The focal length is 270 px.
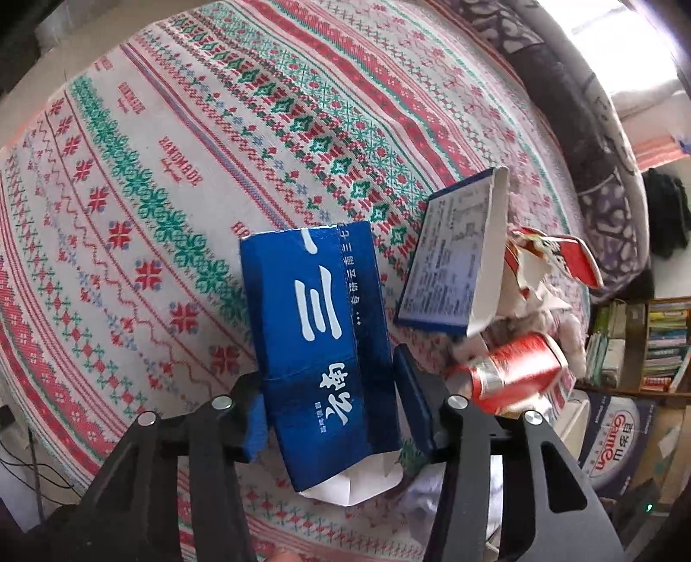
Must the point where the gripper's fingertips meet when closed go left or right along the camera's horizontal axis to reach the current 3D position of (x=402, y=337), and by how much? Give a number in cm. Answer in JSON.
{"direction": "right", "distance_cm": 3.7}

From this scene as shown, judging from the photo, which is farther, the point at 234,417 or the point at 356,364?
the point at 356,364

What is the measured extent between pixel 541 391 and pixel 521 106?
34.5cm

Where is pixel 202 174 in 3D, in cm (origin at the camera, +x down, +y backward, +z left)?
(-5.8, -11.5, 7.1)

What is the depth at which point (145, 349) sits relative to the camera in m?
0.10

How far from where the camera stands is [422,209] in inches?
6.39

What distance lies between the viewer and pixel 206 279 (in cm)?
11.5

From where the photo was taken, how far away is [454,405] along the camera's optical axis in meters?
0.07

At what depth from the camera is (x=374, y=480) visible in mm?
109

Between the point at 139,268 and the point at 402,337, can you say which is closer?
the point at 139,268

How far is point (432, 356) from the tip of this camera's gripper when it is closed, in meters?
0.07

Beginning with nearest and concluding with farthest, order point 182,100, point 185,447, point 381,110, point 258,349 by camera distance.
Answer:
point 185,447
point 258,349
point 182,100
point 381,110

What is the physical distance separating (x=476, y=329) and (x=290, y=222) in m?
0.10

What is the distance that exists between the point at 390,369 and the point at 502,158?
229mm

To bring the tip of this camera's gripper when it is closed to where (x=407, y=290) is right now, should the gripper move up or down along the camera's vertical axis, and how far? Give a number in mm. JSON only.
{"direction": "up", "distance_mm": 32}

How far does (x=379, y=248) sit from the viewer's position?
0.15 metres

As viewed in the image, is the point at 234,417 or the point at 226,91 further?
the point at 226,91

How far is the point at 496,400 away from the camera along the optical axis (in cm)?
11.9

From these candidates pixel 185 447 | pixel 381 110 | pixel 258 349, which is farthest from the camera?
pixel 381 110

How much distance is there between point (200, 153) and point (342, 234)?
0.303ft

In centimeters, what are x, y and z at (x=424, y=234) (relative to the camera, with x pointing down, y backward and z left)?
(-3.2, -15.5, -5.1)

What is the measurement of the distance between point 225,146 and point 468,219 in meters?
0.13

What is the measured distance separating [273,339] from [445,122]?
20.7cm

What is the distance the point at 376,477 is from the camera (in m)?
0.11

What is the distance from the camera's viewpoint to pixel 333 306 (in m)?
0.10

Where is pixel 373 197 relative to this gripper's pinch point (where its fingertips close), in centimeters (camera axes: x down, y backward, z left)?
(-8.7, -1.9, -2.0)

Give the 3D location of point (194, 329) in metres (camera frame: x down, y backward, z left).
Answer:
(0.020, -0.112, 0.069)
